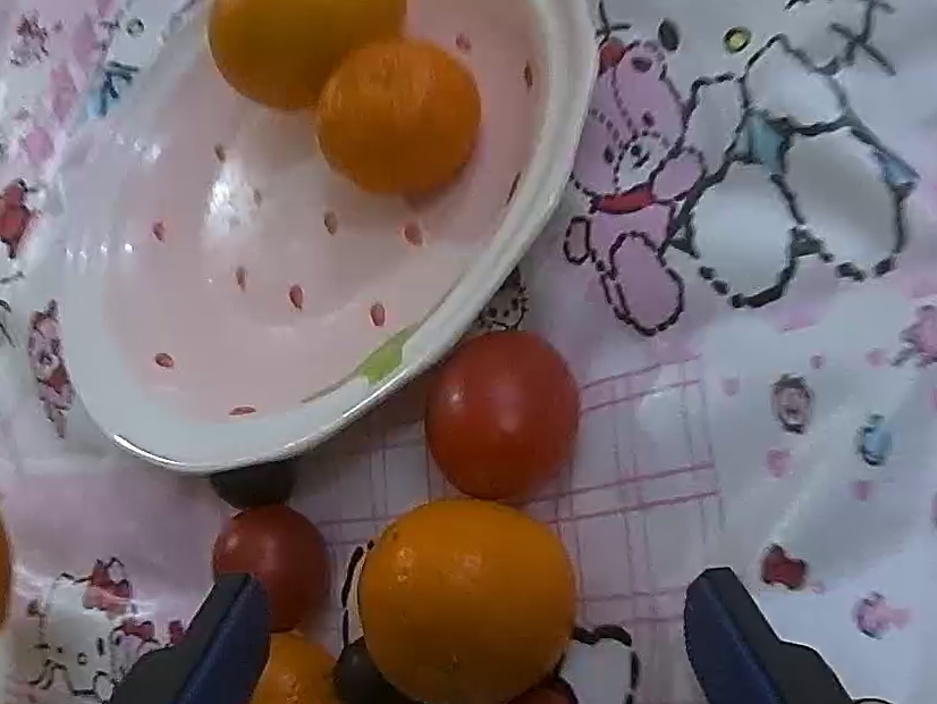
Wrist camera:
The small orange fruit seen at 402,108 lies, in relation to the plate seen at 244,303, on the right side of it in the image.
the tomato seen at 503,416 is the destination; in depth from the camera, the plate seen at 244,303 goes closer
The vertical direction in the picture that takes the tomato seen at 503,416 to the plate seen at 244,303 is up.
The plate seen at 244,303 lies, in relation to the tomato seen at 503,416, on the left side of it in the image.
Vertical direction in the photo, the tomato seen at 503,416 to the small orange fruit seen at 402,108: up.
